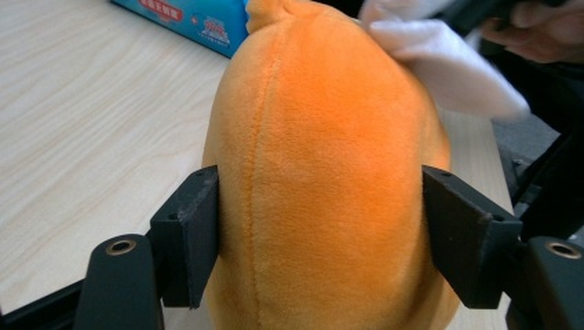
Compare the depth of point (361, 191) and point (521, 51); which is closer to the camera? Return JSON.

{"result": "point (361, 191)"}

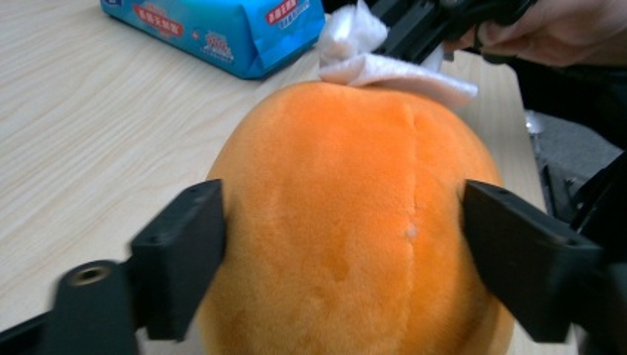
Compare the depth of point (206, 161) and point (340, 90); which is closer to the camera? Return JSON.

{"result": "point (340, 90)"}

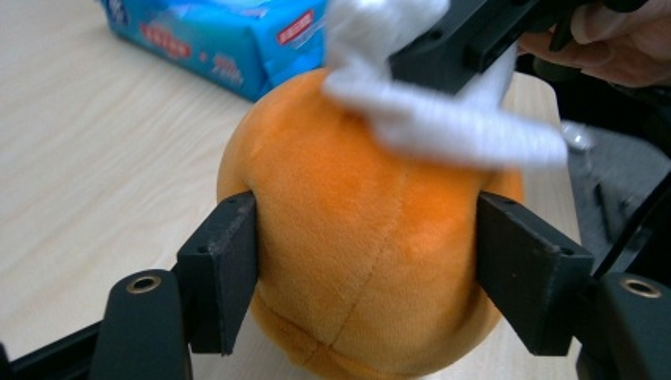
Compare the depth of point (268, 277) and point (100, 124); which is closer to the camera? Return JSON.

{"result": "point (268, 277)"}

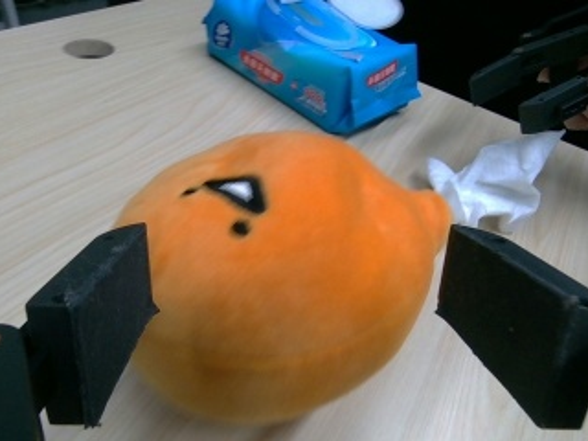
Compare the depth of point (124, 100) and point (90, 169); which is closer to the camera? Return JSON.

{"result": "point (90, 169)"}

